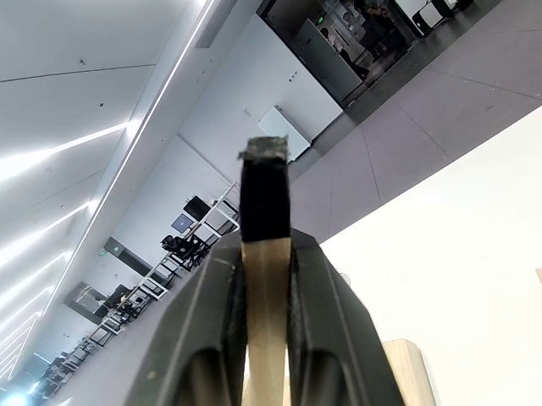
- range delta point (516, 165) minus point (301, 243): 8.2 inches
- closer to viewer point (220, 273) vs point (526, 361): Point (220, 273)
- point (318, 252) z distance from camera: 3.0 inches
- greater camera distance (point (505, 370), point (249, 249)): Point (505, 370)
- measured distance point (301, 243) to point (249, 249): 0.7 inches
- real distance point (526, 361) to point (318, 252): 7.9 inches
